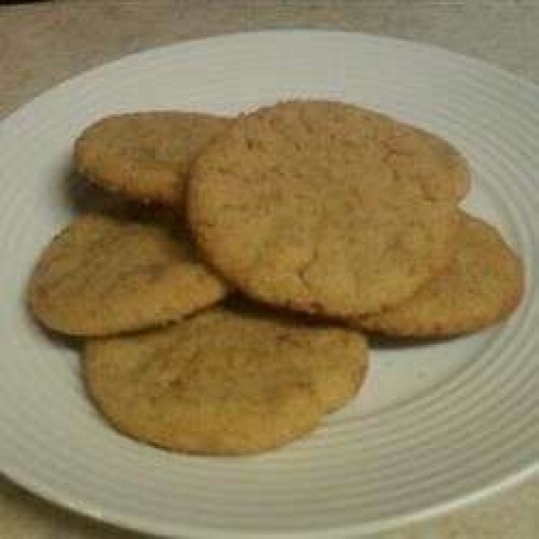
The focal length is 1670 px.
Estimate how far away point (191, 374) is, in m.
0.440
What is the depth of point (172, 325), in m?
0.456
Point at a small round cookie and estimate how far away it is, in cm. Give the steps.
Pixel: (224, 381)
Endpoints: (89, 389), (364, 370)
Apparent span = √((364 − 89)² + (389 − 370)²) = 276 px
Real span ≈ 7.2 cm
Distance = focal length × real span ÷ apparent span = 1670 × 7.2 ÷ 276 = 43.6 cm
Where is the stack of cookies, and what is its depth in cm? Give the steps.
Pixel: (262, 266)
Endpoints: (39, 316), (485, 223)
Apparent span = √((485 − 39)² + (316 − 223)²) = 456 px
Real span ≈ 12.4 cm
Distance = focal length × real span ÷ apparent span = 1670 × 12.4 ÷ 456 = 45.4 cm
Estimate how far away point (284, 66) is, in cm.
56.1
